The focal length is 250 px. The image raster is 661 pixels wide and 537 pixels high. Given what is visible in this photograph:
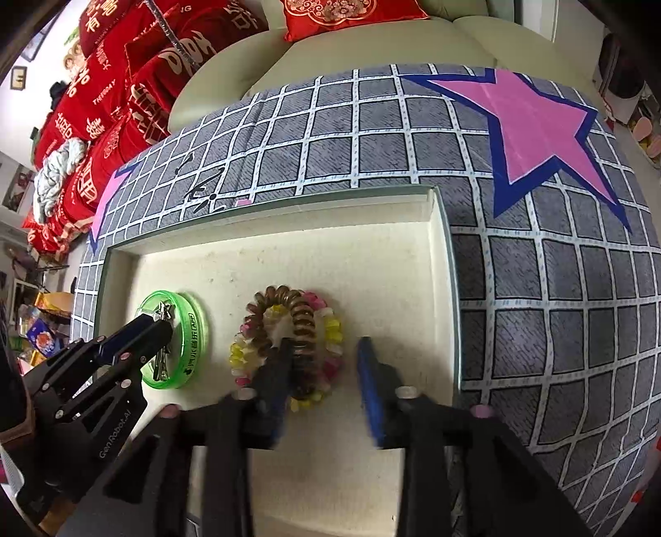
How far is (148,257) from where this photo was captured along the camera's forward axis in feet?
0.668

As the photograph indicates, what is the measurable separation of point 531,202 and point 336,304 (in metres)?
0.143

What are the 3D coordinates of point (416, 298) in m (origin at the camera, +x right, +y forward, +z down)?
(0.048, 0.127, 0.008)

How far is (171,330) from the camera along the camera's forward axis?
0.532 feet

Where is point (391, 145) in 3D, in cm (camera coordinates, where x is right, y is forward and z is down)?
(4.7, 15.5, -9.6)

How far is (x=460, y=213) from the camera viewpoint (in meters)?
0.130

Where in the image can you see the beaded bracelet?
(335, 331)

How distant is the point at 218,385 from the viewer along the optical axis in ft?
0.484

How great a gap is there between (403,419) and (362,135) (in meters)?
0.180

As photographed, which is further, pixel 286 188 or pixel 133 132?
pixel 133 132

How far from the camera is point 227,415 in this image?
6.8 centimetres

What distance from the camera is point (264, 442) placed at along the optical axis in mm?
65

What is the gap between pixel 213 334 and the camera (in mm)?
157

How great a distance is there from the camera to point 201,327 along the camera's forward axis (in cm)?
16.1

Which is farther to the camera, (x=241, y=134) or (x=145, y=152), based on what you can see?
(x=145, y=152)

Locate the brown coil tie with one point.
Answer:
(295, 312)

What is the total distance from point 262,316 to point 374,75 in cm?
23.6

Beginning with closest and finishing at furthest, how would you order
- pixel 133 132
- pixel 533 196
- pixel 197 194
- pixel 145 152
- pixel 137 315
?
1. pixel 533 196
2. pixel 137 315
3. pixel 197 194
4. pixel 145 152
5. pixel 133 132

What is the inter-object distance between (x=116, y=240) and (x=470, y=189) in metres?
0.375
